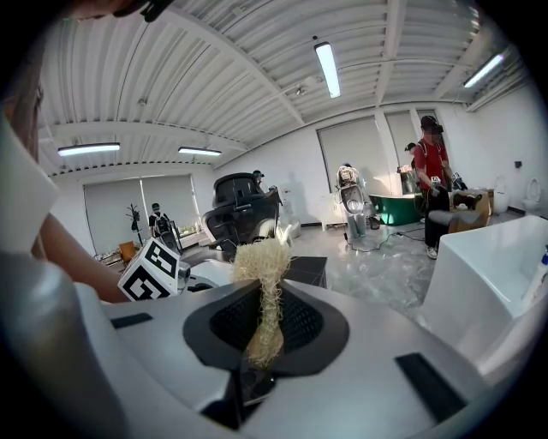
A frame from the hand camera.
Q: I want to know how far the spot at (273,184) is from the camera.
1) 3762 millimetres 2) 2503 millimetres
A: 1) 3762 millimetres
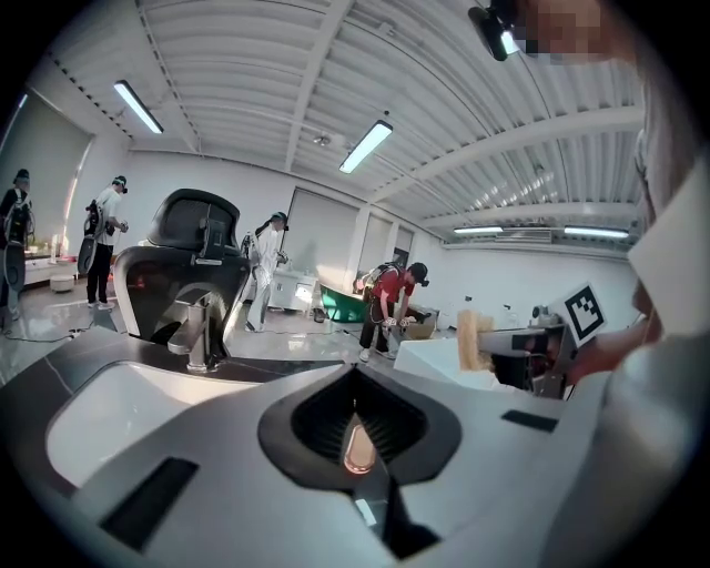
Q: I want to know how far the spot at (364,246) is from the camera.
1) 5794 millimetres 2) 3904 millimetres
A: 2) 3904 millimetres
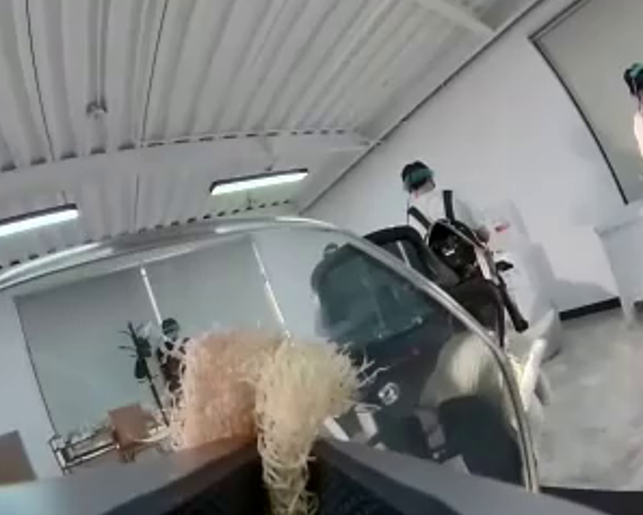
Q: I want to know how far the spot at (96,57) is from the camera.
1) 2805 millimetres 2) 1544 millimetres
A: 2) 1544 millimetres
